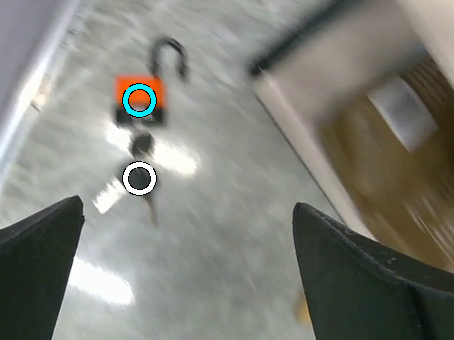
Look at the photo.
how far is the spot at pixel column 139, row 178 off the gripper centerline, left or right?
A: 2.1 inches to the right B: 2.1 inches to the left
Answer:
B
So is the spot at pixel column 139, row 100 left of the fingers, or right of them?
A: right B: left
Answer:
B
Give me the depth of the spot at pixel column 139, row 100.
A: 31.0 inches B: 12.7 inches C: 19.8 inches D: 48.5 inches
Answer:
B
